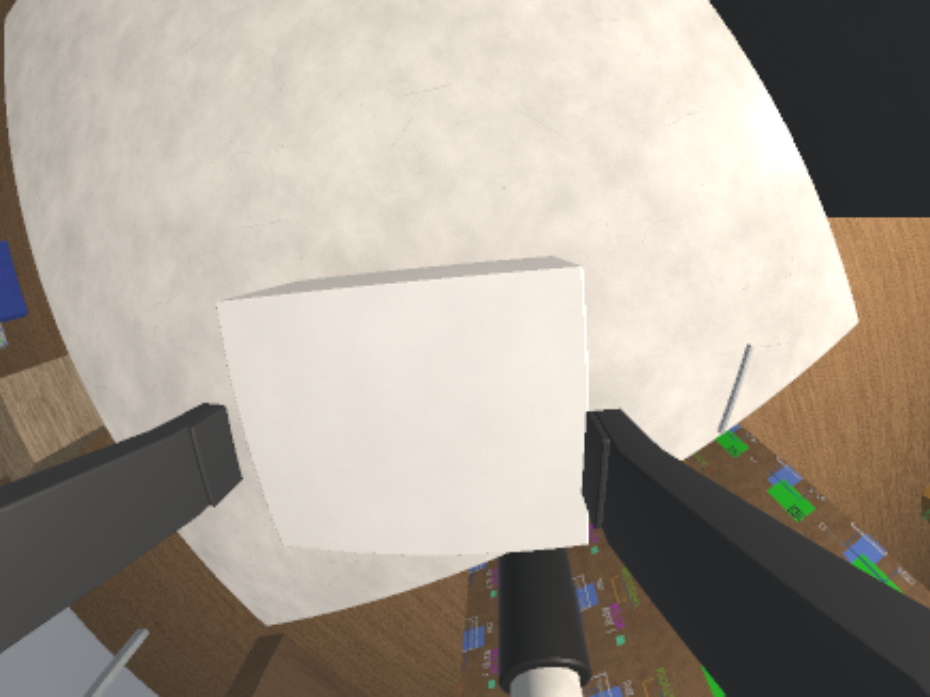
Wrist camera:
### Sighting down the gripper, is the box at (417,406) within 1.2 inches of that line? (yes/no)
Yes

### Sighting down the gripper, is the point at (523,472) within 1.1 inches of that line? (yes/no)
No

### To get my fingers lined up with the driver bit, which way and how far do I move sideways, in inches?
Right by 7.5 inches

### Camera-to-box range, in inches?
6.5 inches

